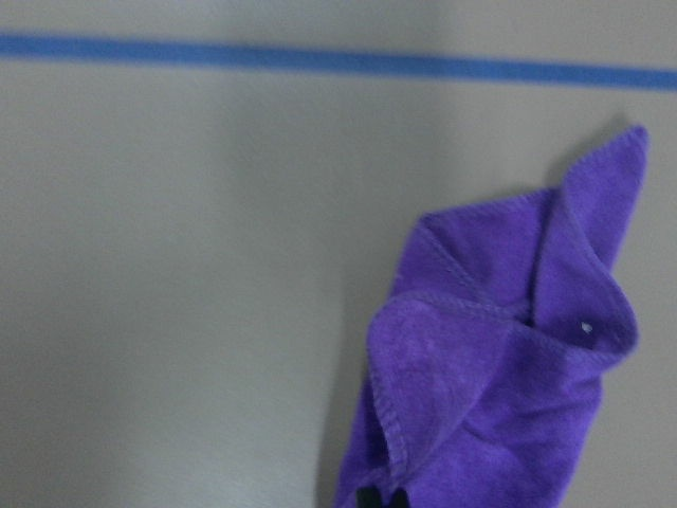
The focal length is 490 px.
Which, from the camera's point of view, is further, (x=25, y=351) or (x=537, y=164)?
(x=537, y=164)

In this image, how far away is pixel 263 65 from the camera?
207mm

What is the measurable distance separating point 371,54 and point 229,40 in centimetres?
6.1

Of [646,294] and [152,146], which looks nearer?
[152,146]

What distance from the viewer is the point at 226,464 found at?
213 millimetres

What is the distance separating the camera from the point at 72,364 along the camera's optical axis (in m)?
0.20

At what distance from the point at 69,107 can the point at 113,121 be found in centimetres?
1.8

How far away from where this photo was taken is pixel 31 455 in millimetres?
197

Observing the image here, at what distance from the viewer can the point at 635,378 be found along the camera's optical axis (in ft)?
0.79

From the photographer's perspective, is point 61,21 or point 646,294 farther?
point 646,294

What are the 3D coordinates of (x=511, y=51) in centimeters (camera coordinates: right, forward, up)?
(7.8, 22.3, 9.2)

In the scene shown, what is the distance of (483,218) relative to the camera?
0.22 m

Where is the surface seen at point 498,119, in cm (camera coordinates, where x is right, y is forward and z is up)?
(7.3, 22.3, 6.1)

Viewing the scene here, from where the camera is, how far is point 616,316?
0.709 ft

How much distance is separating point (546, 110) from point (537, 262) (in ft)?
0.23

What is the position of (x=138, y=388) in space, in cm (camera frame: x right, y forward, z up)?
(-8.5, 20.7, -5.8)

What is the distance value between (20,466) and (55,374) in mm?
38

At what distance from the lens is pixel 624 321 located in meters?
0.22

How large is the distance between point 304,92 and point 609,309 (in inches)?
6.48

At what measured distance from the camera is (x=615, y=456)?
24.1cm

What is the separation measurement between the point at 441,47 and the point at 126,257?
0.16 metres
